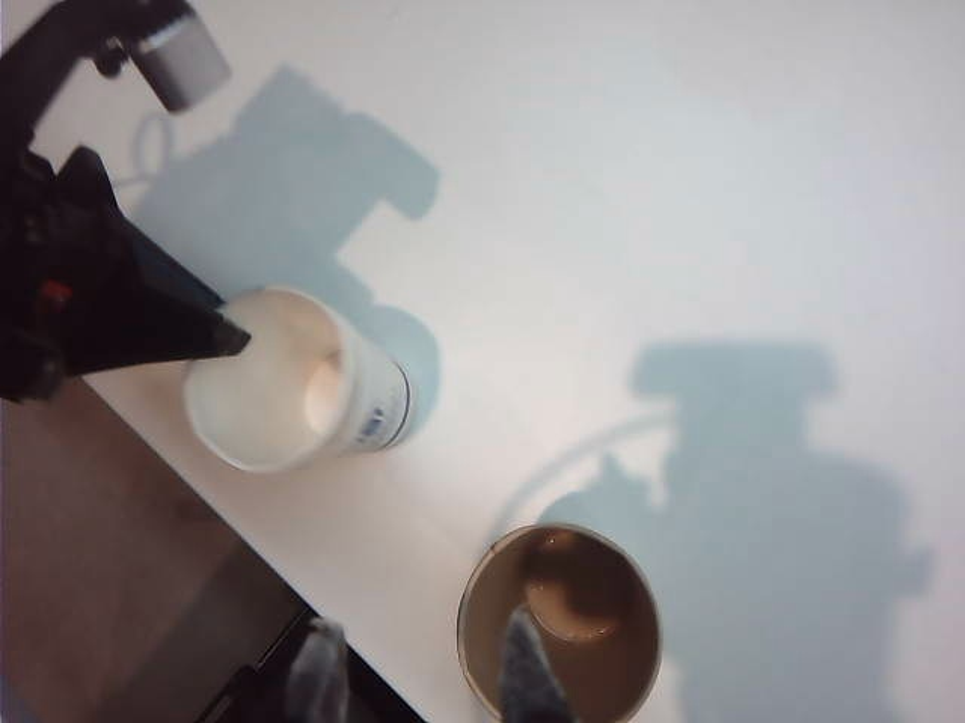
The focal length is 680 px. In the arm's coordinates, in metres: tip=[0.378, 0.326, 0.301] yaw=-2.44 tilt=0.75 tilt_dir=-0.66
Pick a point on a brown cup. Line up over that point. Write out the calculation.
Brown cup: pixel (584, 591)
Where the gripper would land: (576, 528)
Error right in the picture: about 0.003 m
Error up in the picture: about -0.029 m
Picture right, in the arm's axes = (cos(yaw), sin(yaw)) = (cos(-2.44), sin(-2.44)) = (-0.764, -0.645)
Picture up, in the arm's axes = (-sin(yaw), cos(yaw)) = (0.645, -0.764)
Move = error right * picture right + error up * picture up = 0.003 * (-0.764, -0.645) + (-0.029) * (0.645, -0.764) = (-0.021, 0.020) m
Target = tip + move = (0.378, 0.326) + (-0.021, 0.020) = (0.357, 0.346) m
Length of the move = sqrt((-0.021)^2 + 0.020^2) = 0.029 m
Lined up to begin with (within 0.02 m)? 0.029 >= 0.02, so no
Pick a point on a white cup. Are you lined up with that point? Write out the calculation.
White cup: pixel (309, 390)
Where the gripper would land: (576, 528)
Error right in the picture: about -0.142 m
Error up in the picture: about 0.068 m
Picture right, in the arm's axes = (cos(yaw), sin(yaw)) = (cos(-2.44), sin(-2.44)) = (-0.764, -0.645)
Picture up, in the arm's axes = (-sin(yaw), cos(yaw)) = (0.645, -0.764)
Move = error right * picture right + error up * picture up = -0.142 * (-0.764, -0.645) + 0.068 * (0.645, -0.764) = (0.152, 0.040) m
Target = tip + move = (0.378, 0.326) + (0.152, 0.040) = (0.530, 0.366) m
Length of the move = sqrt(0.152^2 + 0.040^2) = 0.157 m
Lined up (within 0.02 m)? 0.157 >= 0.02, so no
